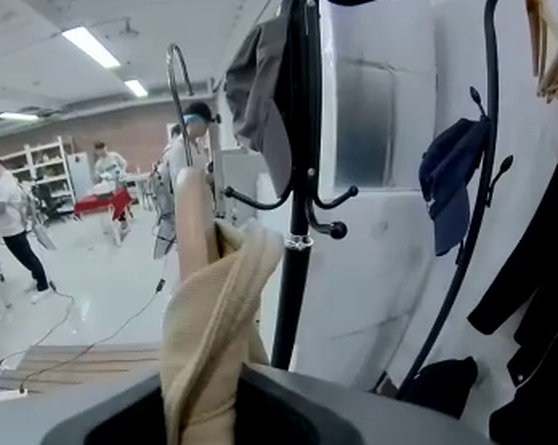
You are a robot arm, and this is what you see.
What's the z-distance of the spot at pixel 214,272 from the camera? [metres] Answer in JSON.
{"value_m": 0.08}
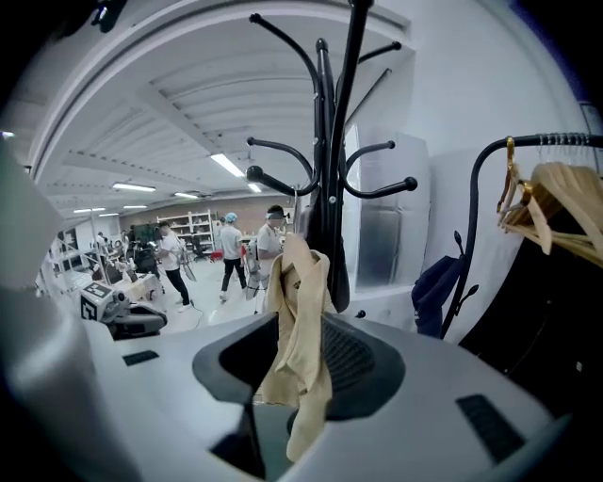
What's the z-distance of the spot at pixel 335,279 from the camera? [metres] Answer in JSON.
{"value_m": 0.25}
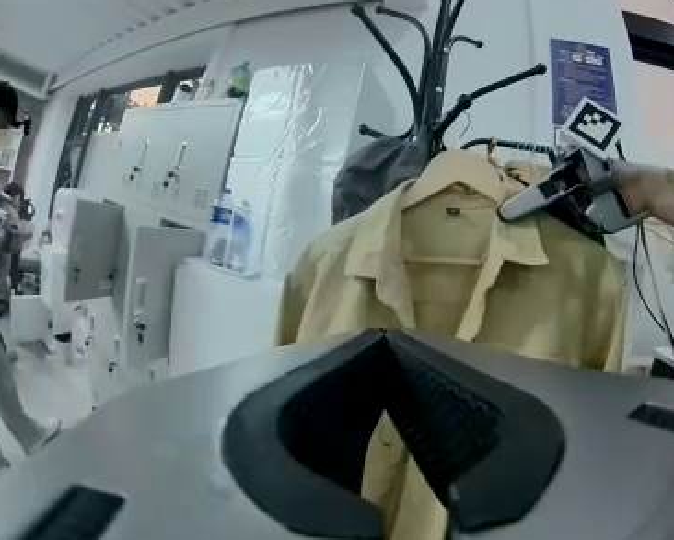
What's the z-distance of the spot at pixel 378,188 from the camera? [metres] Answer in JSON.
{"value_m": 0.39}
